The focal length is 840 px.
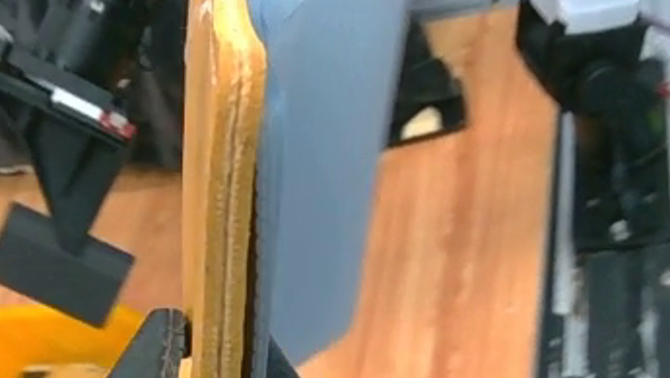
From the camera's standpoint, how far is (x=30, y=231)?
0.492 meters

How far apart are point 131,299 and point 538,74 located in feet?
1.328

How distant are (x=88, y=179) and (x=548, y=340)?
33.1cm

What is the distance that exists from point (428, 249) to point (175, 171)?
1.021 ft

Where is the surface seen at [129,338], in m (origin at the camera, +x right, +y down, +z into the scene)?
(-0.170, 0.123, 0.672)

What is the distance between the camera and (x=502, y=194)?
0.703 m

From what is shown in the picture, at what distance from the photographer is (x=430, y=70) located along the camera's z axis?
794 millimetres

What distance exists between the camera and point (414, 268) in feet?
2.229

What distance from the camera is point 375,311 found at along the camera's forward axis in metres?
0.662

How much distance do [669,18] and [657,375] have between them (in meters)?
0.360

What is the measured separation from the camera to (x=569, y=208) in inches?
26.48

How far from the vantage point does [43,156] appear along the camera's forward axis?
0.483 metres

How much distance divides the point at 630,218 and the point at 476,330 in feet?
0.450

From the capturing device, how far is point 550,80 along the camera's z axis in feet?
1.969

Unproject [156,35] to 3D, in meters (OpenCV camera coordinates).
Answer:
(-0.162, -0.138, 0.750)

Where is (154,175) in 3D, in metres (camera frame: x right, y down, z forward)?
(-0.193, -0.014, 0.877)

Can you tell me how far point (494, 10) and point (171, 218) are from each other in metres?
0.383

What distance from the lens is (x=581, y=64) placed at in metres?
0.589
